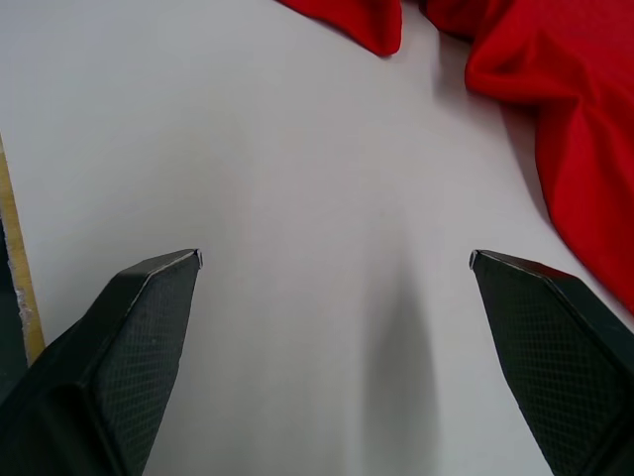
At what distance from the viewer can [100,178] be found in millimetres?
116

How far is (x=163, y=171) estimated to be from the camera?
122mm

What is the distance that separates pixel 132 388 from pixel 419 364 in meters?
0.075

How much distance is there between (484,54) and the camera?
0.171 meters

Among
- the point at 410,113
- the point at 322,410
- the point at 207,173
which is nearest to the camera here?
the point at 322,410

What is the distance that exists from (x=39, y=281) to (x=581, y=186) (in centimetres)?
19.8

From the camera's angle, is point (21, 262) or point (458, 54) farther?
point (458, 54)

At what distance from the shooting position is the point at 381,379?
0.104m

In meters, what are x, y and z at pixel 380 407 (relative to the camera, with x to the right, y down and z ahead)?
(0.017, 0.045, 0.101)

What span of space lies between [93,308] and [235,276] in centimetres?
4.7

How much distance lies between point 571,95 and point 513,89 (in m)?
0.027

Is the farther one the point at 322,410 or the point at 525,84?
the point at 525,84

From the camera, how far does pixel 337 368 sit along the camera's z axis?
10.3cm

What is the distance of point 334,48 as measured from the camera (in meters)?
0.173

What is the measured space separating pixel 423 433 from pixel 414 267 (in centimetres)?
4.8

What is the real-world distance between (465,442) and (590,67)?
0.646 ft

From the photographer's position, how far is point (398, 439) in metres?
0.098

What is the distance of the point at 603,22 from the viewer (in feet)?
0.723

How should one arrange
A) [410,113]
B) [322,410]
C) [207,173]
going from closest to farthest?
[322,410] → [207,173] → [410,113]

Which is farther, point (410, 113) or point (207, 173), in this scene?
point (410, 113)

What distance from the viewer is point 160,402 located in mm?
73

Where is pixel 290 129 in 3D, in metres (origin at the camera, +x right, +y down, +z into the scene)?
(-0.009, -0.038, 0.143)

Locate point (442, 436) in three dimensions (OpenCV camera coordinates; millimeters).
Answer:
(33, 53, 100)
